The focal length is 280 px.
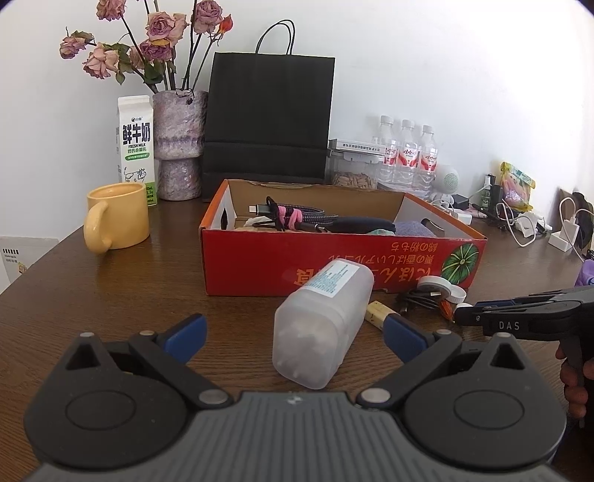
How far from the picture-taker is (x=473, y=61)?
56.6cm

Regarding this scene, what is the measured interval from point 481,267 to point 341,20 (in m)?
0.65

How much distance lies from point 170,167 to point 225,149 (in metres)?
0.13

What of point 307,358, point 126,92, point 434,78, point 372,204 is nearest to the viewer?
point 307,358

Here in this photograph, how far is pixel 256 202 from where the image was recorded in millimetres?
459

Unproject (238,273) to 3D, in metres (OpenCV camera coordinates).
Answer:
(-0.053, 0.024, 0.256)

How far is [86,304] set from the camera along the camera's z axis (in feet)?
0.72

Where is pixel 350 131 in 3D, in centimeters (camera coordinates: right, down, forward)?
(13.9, -29.3, 64.6)

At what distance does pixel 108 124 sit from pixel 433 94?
2.917 feet

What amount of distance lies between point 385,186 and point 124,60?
2.148 feet

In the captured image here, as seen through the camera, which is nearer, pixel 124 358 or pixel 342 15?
pixel 124 358

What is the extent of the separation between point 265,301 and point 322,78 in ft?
1.50

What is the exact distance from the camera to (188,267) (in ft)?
1.03

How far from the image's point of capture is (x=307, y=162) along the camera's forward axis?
1.830 ft

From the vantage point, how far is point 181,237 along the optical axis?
0.39 m

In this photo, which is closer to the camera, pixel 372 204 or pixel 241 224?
pixel 241 224

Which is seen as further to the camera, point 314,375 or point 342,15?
point 342,15

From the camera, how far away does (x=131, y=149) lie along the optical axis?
1.476 feet

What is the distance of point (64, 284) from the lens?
24.3 centimetres

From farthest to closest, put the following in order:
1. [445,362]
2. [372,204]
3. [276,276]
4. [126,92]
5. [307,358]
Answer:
[126,92]
[372,204]
[276,276]
[307,358]
[445,362]

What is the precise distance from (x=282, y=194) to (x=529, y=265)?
511mm

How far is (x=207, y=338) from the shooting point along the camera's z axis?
21.2cm

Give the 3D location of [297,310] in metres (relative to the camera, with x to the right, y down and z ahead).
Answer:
(0.002, 0.037, 0.159)
